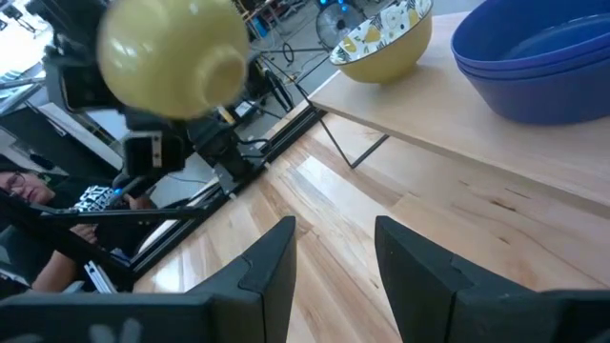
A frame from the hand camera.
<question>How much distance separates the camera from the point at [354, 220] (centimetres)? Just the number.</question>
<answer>44.9</answer>
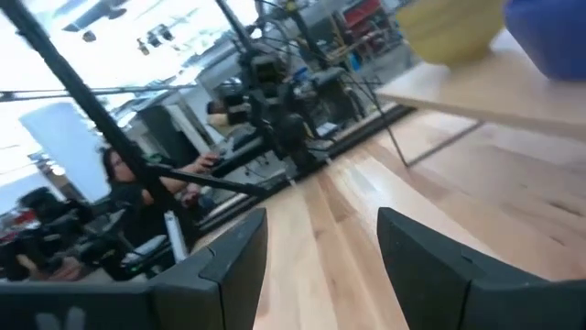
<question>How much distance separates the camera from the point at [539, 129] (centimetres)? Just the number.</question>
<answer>18.1</answer>
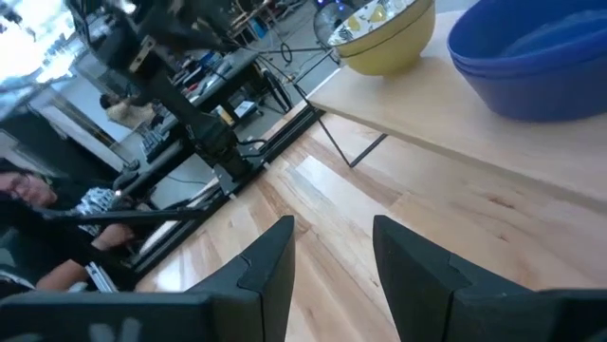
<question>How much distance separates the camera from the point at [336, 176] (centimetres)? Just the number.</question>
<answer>55.0</answer>
